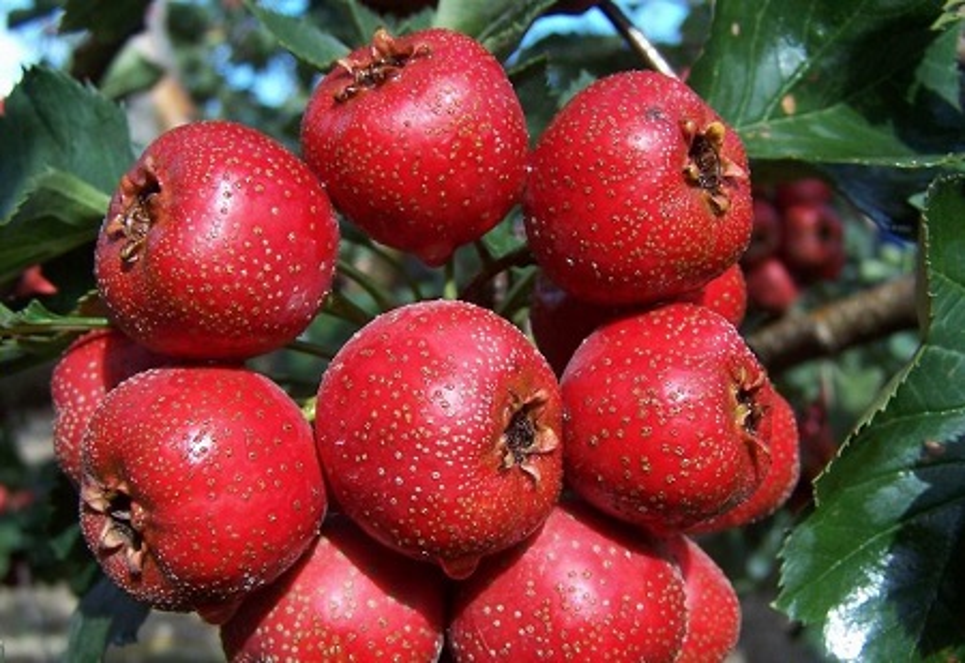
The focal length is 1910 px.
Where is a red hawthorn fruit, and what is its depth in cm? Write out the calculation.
Position in the image: (442, 432)
Edges: (395, 310), (485, 554)
Apparent size = √((485 - 395)² + (554 - 310)²) = 260 px
Actual size ≈ 2.4 cm
Distance from the camera = focal length × actual size / apparent size = 1910 × 2.4 / 260 = 17.6 cm
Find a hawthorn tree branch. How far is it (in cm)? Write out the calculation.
Position in the image: (837, 325)
Edges: (758, 352), (914, 299)
Apparent size = √((914 - 758)² + (352 - 299)²) = 165 px
Actual size ≈ 2.5 cm
Distance from the camera = focal length × actual size / apparent size = 1910 × 2.5 / 165 = 28.9 cm
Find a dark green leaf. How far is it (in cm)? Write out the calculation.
Position in the image: (104, 623)
Edges: (65, 659), (129, 597)
Apparent size = √((129 - 65)² + (659 - 597)²) = 89 px
Actual size ≈ 1.1 cm
Distance from the camera = focal length × actual size / apparent size = 1910 × 1.1 / 89 = 23.6 cm
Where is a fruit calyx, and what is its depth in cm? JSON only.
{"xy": [378, 63], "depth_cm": 18.9}
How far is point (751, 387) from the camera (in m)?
0.185
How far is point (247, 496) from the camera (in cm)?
17.7
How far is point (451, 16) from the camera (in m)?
0.219
